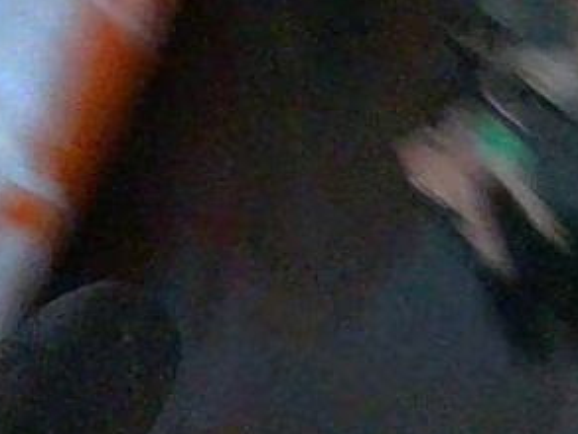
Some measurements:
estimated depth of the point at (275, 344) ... 25.2 cm
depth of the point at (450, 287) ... 26.4 cm
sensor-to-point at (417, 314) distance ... 25.9 cm
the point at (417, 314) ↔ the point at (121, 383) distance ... 18.3 cm
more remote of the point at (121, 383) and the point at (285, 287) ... the point at (285, 287)
